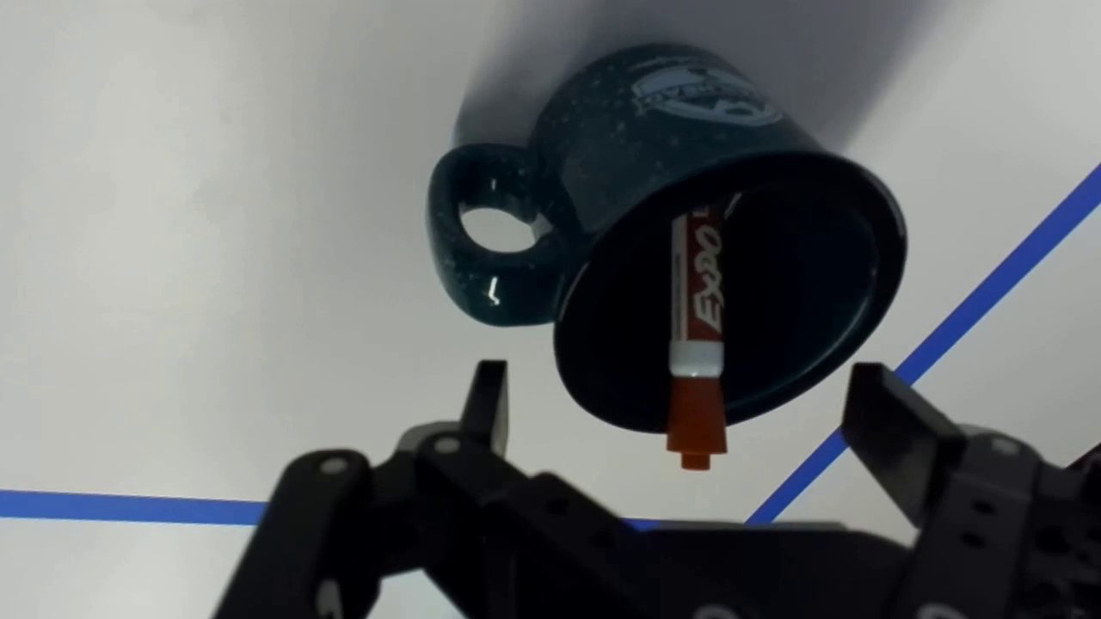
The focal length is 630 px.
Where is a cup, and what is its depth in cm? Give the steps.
Pixel: (663, 138)
Endpoints: (558, 367), (772, 102)
Size in pixels = √((772 - 558)² + (367 - 102)²) = 341 px
True size ≈ 9.6 cm
Distance = focal length × true size / size in pixels = 630 × 9.6 / 341 = 17.7 cm
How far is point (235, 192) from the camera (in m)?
0.218
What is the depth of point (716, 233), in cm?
20.2
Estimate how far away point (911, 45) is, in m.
0.233
